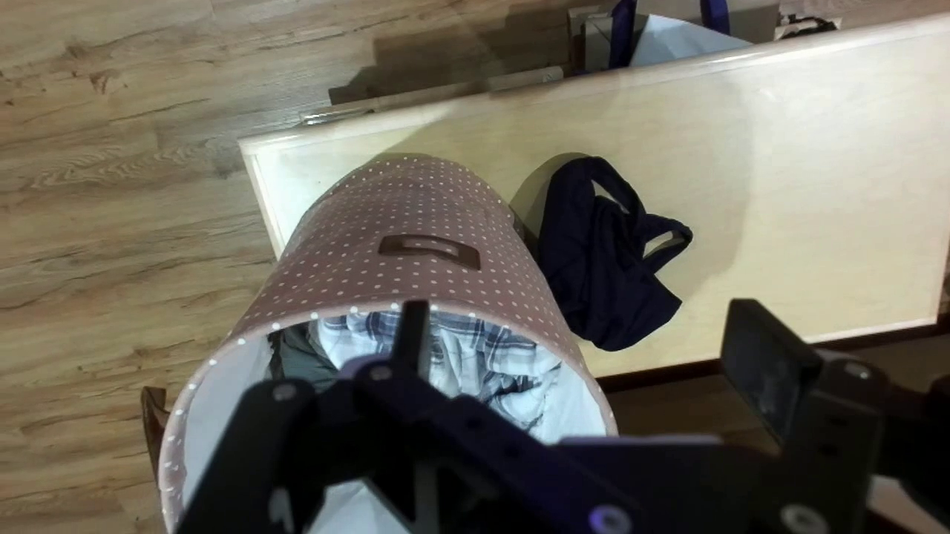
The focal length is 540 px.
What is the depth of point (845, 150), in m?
0.805
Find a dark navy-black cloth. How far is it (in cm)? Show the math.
Pixel: (618, 305)
Edges: (544, 209), (673, 314)
Span in the image = √((673 − 544)² + (314 − 209)²) = 166 px
Physical span ≈ 25.3 cm
Depth = focal length × physical span / span in the image = 540 × 25.3 / 166 = 82.3 cm
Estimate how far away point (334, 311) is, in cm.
35.2
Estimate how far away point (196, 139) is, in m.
1.212
